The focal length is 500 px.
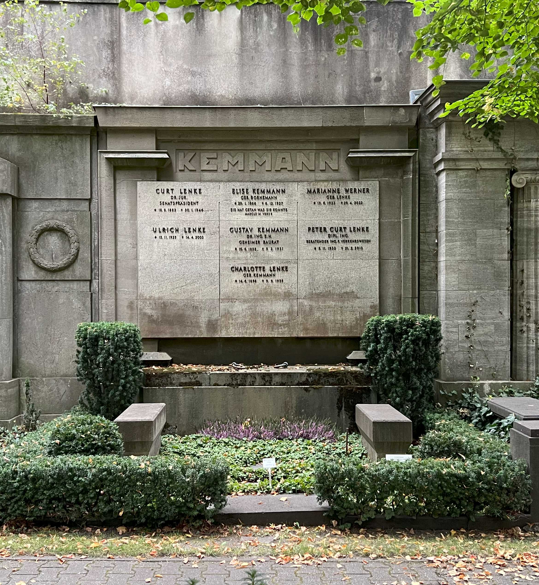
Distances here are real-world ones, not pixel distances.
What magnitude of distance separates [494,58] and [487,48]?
6.11 feet

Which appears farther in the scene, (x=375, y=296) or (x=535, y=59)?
(x=375, y=296)

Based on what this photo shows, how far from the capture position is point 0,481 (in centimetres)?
526

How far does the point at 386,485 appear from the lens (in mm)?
5399

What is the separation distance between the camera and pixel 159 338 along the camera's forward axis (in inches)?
385

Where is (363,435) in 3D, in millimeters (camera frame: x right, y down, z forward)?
(1446, 2209, 7709)

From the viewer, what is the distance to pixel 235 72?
9.97 m

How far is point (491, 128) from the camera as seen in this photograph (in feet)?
29.6

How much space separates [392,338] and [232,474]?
3.39 m

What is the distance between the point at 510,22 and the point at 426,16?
3.98 m

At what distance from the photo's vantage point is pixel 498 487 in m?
5.42

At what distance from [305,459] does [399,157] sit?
592 cm

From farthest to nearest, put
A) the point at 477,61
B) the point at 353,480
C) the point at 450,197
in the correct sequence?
the point at 450,197 > the point at 477,61 > the point at 353,480

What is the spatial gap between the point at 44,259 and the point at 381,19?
8085 mm

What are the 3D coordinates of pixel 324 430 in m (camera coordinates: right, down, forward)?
(0.93, 2.34, 8.46)

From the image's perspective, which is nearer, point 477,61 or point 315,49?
point 477,61

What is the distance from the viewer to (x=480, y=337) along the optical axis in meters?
9.22

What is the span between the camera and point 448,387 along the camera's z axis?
29.8ft

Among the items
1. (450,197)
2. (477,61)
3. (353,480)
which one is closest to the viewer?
(353,480)

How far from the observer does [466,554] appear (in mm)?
4848

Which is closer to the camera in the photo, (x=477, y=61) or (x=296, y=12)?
(x=296, y=12)

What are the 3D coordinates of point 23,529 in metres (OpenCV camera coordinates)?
(-2.62, 2.52, 5.28)

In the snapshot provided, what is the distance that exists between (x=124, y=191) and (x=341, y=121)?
442 centimetres
